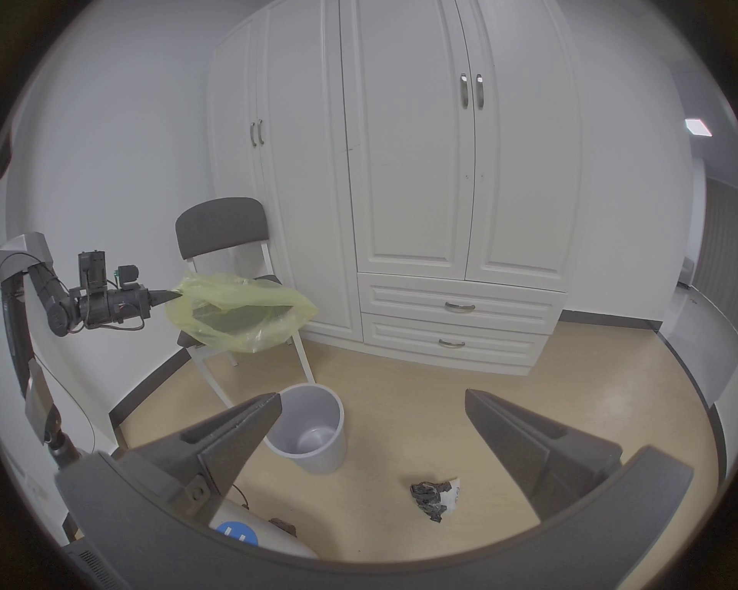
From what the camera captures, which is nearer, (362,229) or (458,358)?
(362,229)

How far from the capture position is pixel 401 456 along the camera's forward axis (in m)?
0.54

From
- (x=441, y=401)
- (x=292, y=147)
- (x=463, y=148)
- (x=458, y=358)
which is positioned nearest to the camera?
(x=463, y=148)

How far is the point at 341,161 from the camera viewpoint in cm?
59.3

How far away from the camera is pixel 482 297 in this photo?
649mm

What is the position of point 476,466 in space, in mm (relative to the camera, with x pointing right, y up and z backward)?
(342, -549, -468)

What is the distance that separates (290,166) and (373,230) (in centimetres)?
41.4

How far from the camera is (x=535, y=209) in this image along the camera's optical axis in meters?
0.47

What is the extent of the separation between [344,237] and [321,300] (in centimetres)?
33.0

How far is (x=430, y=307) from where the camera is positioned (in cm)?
73.9

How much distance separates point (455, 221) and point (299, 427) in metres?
0.85

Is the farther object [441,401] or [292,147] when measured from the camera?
[441,401]

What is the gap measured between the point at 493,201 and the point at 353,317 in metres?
0.70

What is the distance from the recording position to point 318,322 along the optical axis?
3.253ft

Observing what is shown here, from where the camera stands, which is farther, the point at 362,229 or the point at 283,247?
the point at 283,247

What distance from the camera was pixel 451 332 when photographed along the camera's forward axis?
76.4 cm

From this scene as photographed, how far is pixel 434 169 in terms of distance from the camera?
522 mm

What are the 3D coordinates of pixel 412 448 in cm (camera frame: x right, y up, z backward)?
(14.4, -51.2, -56.1)

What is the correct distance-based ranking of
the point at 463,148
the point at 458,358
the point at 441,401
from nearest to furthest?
the point at 463,148
the point at 441,401
the point at 458,358

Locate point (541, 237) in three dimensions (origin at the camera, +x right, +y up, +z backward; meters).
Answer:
(0.540, 0.183, -0.494)

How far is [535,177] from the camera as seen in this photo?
0.42 m

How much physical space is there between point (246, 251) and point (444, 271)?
95.0 cm

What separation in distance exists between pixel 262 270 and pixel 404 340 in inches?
30.88
